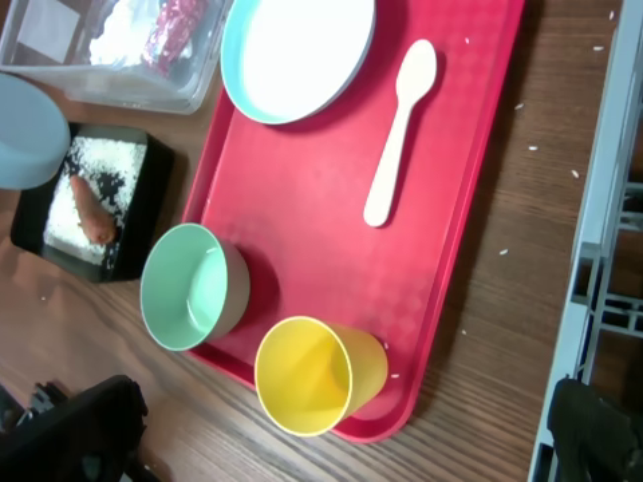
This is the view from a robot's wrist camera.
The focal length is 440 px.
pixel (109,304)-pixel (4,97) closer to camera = pixel (4,97)
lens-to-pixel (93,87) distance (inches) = 22.1
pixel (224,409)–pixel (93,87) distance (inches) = 16.9
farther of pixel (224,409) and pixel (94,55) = pixel (94,55)
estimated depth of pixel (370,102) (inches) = 15.4
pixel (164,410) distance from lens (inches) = 18.5
